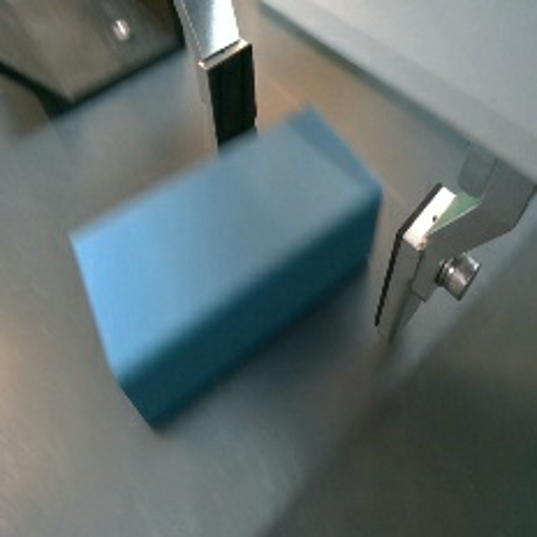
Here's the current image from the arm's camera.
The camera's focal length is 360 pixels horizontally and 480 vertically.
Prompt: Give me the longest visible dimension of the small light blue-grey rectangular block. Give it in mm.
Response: Approx. 98 millimeters

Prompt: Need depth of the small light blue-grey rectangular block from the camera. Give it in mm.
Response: Approx. 115 millimeters

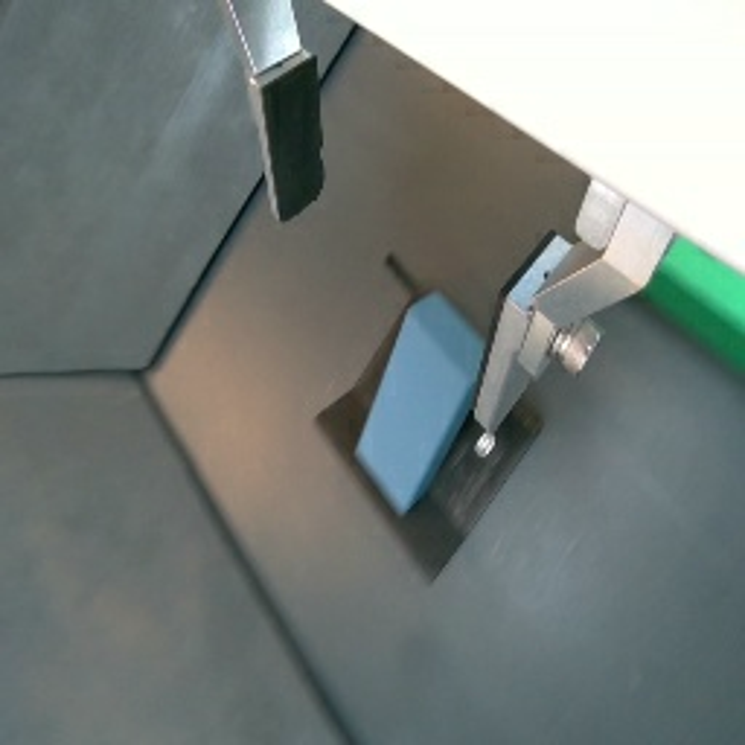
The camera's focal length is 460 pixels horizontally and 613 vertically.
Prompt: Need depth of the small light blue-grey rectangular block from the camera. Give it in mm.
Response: Approx. 265 millimeters

